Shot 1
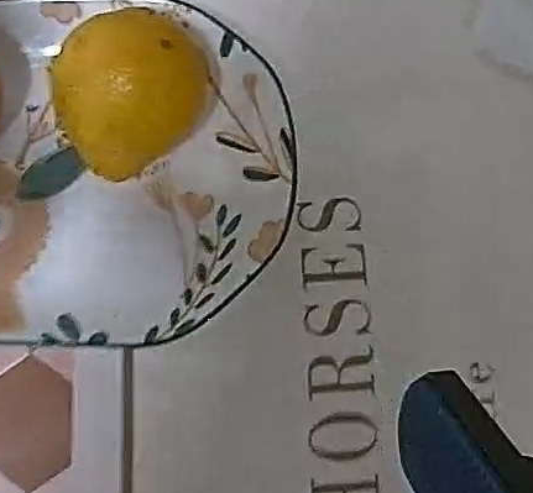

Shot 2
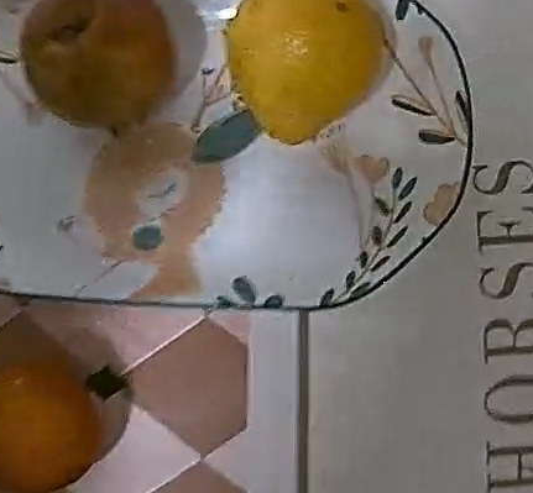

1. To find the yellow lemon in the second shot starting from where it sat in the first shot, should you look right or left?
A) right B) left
A
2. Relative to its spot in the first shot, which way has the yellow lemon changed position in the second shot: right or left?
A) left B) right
B
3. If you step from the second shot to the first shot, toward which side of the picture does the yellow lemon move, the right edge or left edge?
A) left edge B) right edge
A
